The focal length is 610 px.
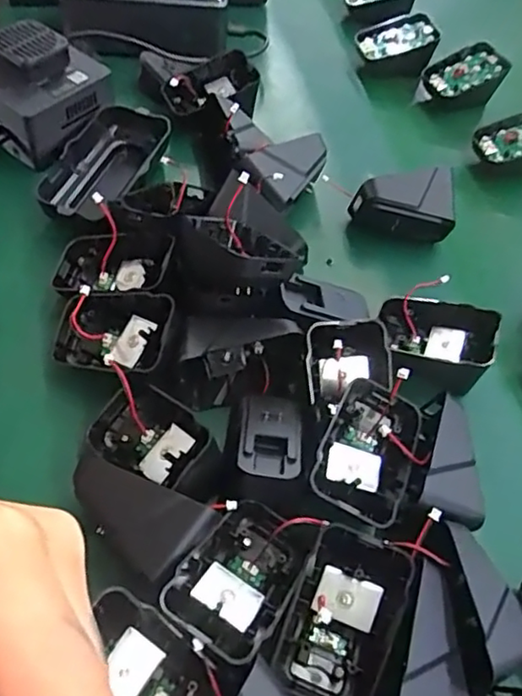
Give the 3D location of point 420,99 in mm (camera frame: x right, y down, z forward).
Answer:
(146, -227, 563)

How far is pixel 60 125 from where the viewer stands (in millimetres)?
419

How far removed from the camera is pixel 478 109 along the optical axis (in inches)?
21.20

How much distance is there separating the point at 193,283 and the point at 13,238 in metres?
0.128

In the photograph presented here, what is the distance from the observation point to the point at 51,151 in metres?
0.423

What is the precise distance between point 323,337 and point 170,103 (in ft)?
0.853

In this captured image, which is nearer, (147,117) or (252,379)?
(252,379)

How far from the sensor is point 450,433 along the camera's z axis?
0.972 feet

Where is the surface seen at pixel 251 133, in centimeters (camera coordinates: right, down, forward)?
(-0.6, -14.5, 41.8)

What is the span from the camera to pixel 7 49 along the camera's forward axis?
41.1 centimetres

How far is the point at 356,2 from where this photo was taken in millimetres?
619

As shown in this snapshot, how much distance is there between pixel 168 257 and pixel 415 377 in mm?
161

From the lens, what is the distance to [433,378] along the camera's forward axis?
1.180 ft

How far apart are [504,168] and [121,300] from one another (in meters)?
0.343

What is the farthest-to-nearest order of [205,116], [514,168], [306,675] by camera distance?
[514,168]
[205,116]
[306,675]

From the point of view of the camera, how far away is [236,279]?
0.330m

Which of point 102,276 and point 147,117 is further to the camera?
point 147,117

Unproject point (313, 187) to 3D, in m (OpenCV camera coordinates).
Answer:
(0.037, -0.111, 0.427)

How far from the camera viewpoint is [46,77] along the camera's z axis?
16.37 inches

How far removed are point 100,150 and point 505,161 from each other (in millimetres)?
315

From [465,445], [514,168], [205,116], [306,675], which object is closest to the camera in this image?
[306,675]

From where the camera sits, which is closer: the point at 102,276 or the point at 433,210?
the point at 102,276

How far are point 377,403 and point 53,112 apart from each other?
0.280m
